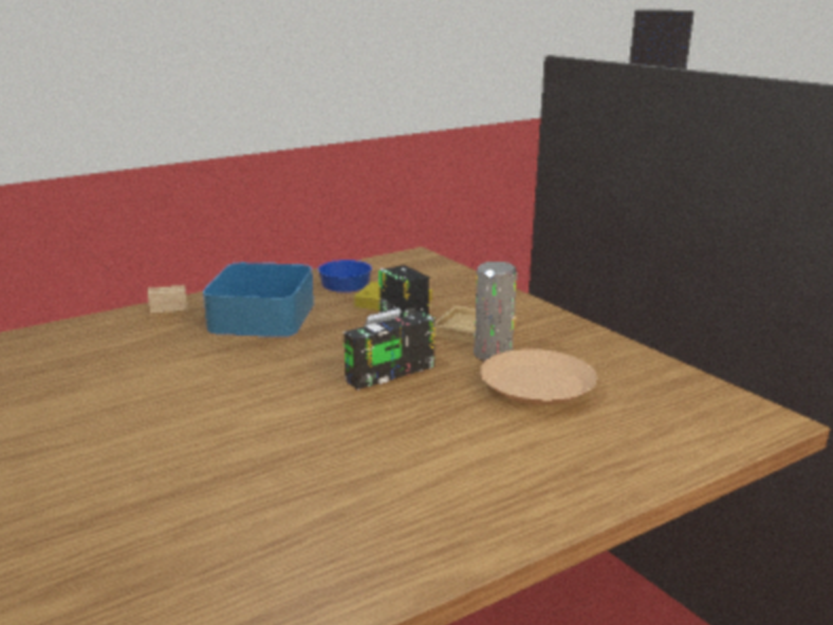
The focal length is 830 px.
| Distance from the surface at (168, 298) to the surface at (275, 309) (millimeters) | 218 |
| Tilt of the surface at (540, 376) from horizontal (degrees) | 1 |
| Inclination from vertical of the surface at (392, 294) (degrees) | 0 |
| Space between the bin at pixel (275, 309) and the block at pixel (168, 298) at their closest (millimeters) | 58 |
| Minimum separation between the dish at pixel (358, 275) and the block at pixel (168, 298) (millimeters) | 228 |
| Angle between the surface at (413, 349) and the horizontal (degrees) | 90 |
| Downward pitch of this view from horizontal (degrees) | 22 |
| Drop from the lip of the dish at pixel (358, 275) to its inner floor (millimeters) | 27 |
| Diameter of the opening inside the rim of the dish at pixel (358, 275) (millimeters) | 89 |
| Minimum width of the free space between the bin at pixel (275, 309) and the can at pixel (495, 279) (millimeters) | 274 |
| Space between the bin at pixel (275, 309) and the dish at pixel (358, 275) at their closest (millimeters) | 51 |
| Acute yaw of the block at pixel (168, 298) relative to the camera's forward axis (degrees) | 74 |
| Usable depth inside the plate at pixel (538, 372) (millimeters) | 15 |
